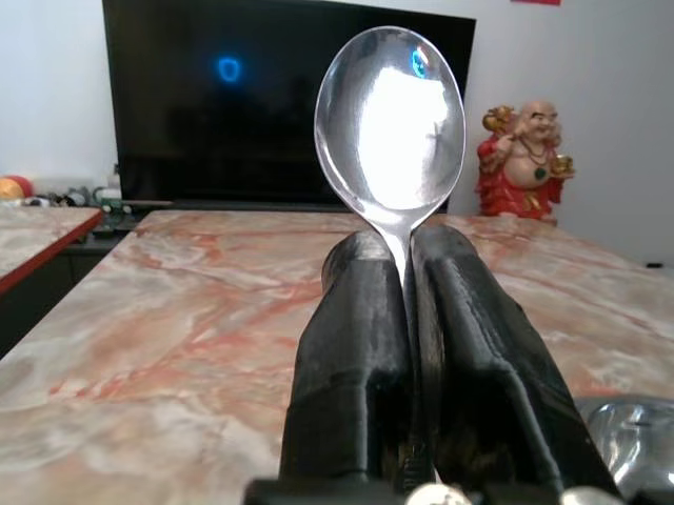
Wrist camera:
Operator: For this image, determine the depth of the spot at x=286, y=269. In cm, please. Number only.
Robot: 61.6
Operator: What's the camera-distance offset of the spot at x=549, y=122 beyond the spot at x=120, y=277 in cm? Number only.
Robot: 77.8
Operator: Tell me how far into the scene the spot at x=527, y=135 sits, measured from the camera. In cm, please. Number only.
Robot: 134.8
